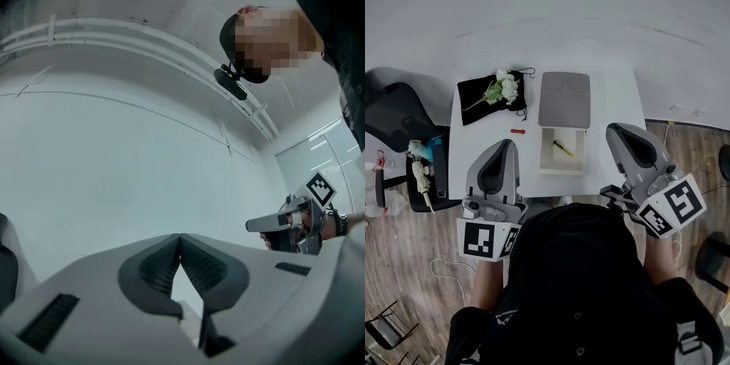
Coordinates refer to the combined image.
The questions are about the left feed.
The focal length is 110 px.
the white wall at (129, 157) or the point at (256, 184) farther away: The point at (256, 184).
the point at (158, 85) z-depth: 106 centimetres.
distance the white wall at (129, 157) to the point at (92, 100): 62 centimetres.
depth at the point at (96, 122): 54 centimetres.
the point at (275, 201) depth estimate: 174 centimetres.
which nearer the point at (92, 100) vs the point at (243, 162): The point at (92, 100).
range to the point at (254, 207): 118 centimetres.
